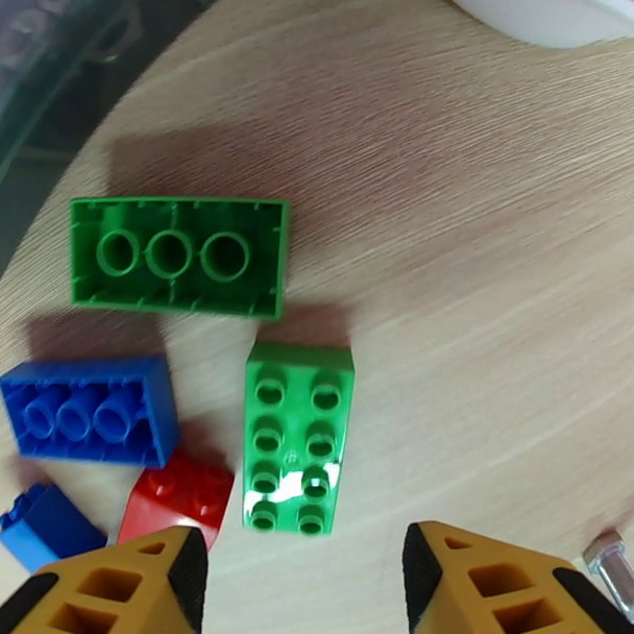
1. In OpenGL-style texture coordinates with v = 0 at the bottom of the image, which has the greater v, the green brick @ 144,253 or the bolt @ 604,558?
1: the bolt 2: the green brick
2
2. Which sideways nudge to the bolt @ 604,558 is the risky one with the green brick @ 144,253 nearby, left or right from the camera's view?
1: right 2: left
2
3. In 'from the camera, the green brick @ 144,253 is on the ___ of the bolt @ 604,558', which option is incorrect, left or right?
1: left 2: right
2
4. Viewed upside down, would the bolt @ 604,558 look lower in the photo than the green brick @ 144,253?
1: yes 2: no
2
